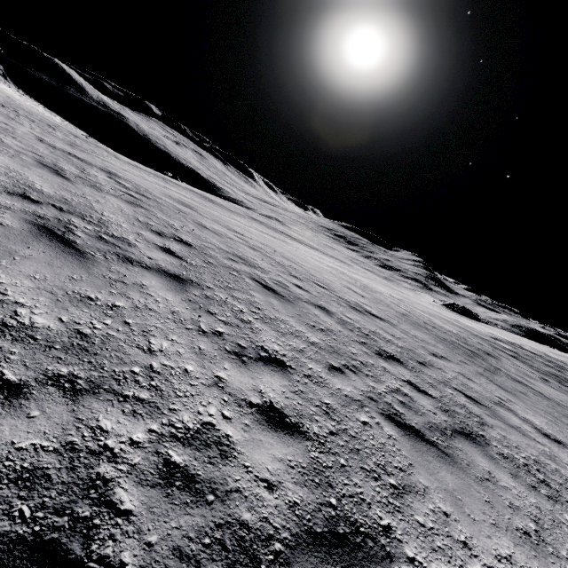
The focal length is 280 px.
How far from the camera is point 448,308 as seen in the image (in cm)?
6569

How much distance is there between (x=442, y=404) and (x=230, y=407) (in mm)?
4940

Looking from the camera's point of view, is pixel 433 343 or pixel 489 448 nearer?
pixel 489 448

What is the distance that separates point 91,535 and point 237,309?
3592 mm

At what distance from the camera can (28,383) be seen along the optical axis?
6.74 feet

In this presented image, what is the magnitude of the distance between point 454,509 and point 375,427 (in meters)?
1.10

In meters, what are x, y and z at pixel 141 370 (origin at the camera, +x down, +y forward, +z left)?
(0.82, 2.69, 1.35)

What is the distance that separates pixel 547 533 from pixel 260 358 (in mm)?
4231

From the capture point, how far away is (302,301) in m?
7.39

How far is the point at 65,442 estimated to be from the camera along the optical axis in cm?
184

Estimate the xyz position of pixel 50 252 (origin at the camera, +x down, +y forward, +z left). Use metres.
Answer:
(-0.40, 3.64, 3.00)

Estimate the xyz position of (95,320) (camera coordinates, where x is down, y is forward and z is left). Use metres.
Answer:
(0.39, 2.97, 1.97)

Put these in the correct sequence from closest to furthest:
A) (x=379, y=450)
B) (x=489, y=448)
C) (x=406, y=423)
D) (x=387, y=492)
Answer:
1. (x=387, y=492)
2. (x=379, y=450)
3. (x=406, y=423)
4. (x=489, y=448)

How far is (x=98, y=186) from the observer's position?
7508 millimetres

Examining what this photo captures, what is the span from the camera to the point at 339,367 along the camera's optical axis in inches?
194

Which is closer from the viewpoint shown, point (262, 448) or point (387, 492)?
point (262, 448)

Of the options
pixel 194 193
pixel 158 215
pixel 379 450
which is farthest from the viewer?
pixel 194 193

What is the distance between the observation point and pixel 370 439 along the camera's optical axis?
11.5 ft

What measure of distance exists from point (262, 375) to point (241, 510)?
163 cm

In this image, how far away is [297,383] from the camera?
382 cm

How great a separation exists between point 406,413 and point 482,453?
4.72ft

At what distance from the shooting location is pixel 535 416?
8.62 metres

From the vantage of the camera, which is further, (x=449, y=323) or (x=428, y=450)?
(x=449, y=323)
